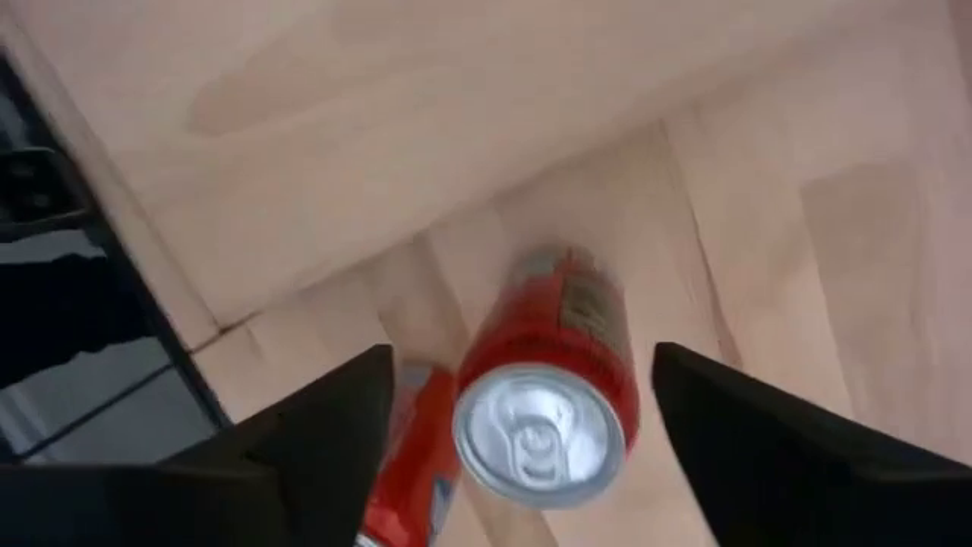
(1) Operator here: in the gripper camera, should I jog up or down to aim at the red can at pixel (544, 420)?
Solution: Down
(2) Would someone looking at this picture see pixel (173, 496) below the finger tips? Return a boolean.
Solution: True
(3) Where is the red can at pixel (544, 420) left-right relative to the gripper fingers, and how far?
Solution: 0.8 centimeters to the right
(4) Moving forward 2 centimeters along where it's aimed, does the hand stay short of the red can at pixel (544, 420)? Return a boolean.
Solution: True
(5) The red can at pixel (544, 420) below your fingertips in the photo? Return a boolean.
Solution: True
